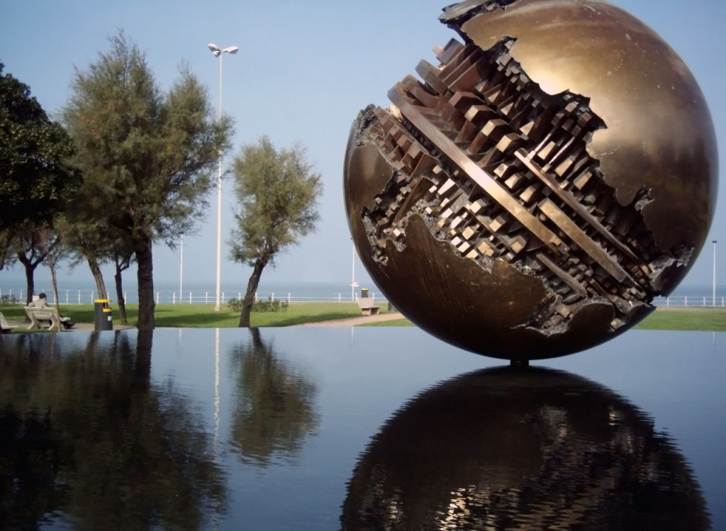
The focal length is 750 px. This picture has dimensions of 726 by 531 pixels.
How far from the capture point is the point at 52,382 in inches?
323

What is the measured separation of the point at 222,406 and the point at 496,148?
3606mm

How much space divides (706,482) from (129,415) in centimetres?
449

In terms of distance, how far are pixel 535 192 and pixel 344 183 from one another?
96.4 inches

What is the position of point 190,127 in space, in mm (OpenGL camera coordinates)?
(-5648, 4523, -24625)

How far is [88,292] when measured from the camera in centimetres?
5353

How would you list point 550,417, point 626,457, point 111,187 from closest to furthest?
point 626,457, point 550,417, point 111,187

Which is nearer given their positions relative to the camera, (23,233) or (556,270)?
(556,270)

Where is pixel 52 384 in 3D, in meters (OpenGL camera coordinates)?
(-3.32, -1.28, -8.06)

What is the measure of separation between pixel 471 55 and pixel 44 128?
44.1 feet

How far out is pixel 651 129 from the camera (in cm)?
712

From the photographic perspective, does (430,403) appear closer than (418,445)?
No

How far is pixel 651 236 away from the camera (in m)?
7.34

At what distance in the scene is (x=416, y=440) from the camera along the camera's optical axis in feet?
18.5

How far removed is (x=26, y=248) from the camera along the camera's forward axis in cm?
3425

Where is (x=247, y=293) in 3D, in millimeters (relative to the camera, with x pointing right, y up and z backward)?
(-4411, -1052, -28641)

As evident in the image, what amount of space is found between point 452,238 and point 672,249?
2.21 meters

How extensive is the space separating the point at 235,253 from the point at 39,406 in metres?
23.9

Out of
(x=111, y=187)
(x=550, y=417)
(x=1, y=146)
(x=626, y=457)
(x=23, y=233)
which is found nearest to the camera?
(x=626, y=457)

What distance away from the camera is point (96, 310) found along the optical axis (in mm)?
20281

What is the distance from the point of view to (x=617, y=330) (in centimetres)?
786

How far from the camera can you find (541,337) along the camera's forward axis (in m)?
7.71
